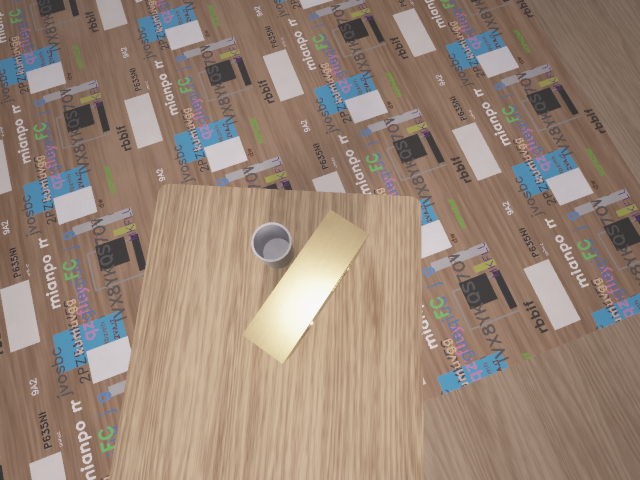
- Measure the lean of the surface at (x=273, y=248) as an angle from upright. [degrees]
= 90
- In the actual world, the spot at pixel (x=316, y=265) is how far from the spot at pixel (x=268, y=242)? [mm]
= 151
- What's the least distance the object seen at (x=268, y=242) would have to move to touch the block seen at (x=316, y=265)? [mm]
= 21
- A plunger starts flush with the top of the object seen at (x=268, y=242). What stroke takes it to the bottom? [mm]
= 64
